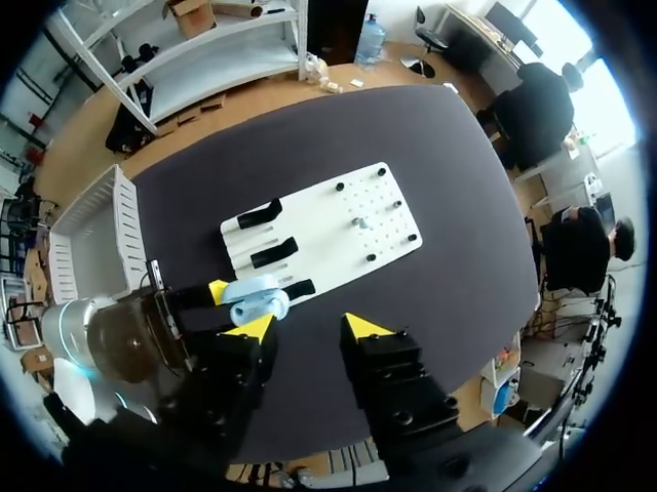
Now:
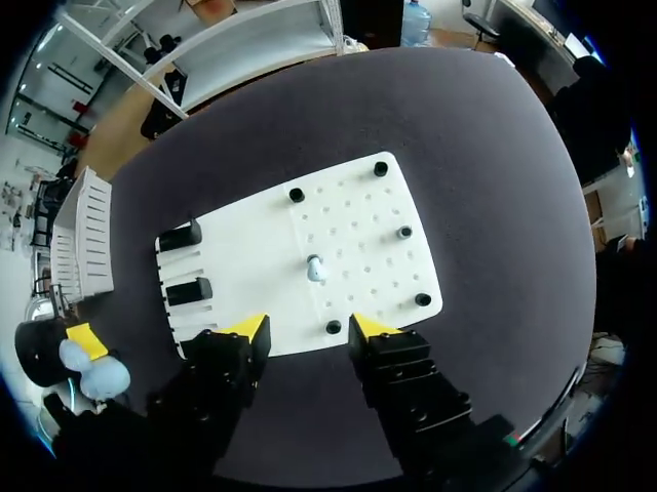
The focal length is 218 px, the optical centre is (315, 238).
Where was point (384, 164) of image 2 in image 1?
[384, 169]
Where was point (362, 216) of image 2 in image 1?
[375, 197]
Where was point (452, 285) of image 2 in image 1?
[424, 230]
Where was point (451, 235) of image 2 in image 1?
[419, 204]
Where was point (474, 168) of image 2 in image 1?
[428, 168]
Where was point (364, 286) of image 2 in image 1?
[382, 233]
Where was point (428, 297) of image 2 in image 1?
[414, 235]
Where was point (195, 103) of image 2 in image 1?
[164, 115]
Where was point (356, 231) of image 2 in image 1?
[373, 204]
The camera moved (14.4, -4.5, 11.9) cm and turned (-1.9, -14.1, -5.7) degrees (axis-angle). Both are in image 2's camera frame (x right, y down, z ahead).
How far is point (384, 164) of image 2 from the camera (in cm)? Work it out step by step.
Match in image 1: (384, 169)
Lens distortion: too large to triangulate
Depth ≈ 18.0 cm
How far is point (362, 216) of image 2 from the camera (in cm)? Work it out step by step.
Match in image 1: (375, 197)
Lens distortion: small
Corrected for the turn = (375, 197) rotated by (1.9, 14.1, 5.7) degrees = (444, 194)
Parallax in x = 444 - 362 = 82 px
Pixels from centre = 444 - 315 = 129 px
Depth = (focal length × move right - pixels from centre × move ahead) / parallax = (218 × 14.4 - 129 × 11.9) / 82 = (3139.2 - 1535.1) / 82 = 1604.1 / 82 = 19.6 cm
